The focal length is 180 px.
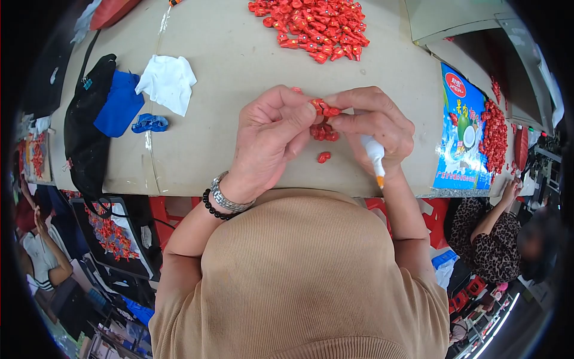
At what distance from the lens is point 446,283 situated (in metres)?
1.375

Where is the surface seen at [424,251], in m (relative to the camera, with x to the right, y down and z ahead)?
(0.234, 0.113, 0.252)

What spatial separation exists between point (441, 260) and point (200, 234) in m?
2.108

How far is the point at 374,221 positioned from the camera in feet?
0.719

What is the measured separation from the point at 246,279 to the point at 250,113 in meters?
0.164

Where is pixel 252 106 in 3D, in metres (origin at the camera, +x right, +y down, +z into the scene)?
(-0.040, -0.081, 0.165)

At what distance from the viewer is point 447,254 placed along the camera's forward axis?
1.423 m

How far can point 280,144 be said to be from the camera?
0.167m

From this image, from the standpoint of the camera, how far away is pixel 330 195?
279 mm

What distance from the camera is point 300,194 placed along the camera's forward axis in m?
0.279

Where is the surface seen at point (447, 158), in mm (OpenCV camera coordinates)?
(353, -68, 308)

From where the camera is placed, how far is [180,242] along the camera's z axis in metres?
0.234

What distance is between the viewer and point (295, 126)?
0.168 m

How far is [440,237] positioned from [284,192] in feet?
3.392

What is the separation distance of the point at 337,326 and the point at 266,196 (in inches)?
7.78

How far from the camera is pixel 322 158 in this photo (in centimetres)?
26.6
